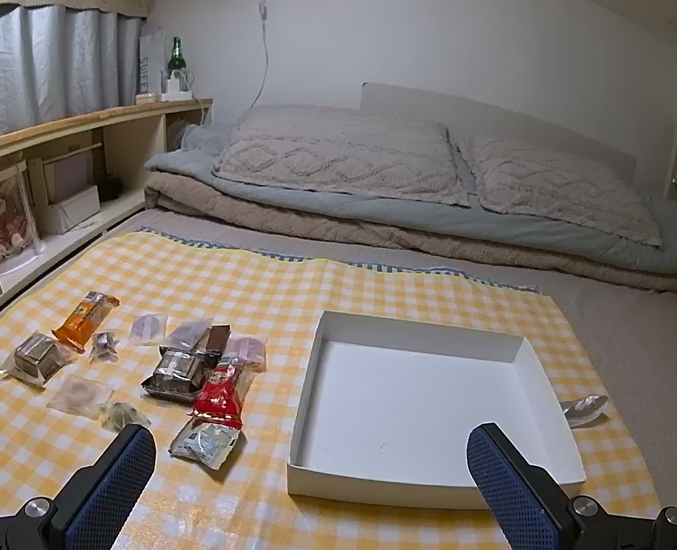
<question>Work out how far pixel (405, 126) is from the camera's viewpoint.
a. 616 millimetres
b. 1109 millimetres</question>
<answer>b</answer>
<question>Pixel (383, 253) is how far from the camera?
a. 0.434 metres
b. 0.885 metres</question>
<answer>b</answer>
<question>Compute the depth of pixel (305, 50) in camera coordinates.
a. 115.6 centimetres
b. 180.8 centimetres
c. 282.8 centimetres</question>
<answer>a</answer>
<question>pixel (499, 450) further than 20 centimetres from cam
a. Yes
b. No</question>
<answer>b</answer>
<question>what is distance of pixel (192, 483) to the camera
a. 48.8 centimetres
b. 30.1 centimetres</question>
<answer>b</answer>
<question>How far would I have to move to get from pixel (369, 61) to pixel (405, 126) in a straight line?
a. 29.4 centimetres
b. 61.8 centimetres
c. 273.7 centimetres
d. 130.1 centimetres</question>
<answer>a</answer>
